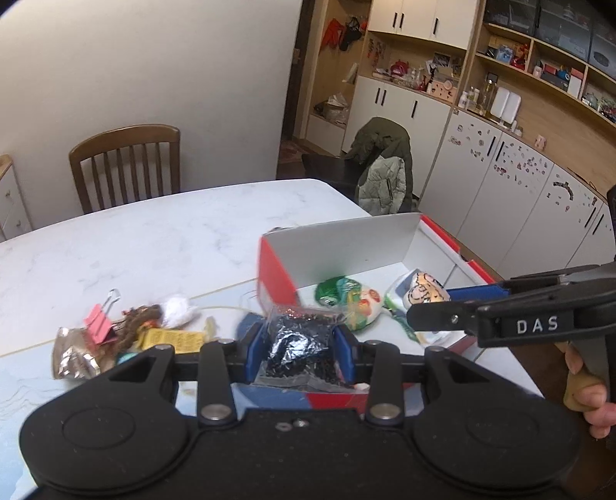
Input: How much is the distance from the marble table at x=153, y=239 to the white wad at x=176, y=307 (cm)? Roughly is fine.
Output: 19
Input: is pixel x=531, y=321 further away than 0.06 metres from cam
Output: yep
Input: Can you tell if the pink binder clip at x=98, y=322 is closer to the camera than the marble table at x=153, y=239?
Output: yep
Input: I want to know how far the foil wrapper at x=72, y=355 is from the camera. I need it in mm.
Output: 229
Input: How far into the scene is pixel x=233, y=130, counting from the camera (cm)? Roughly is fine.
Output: 119
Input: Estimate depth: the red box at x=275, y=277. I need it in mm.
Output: 308
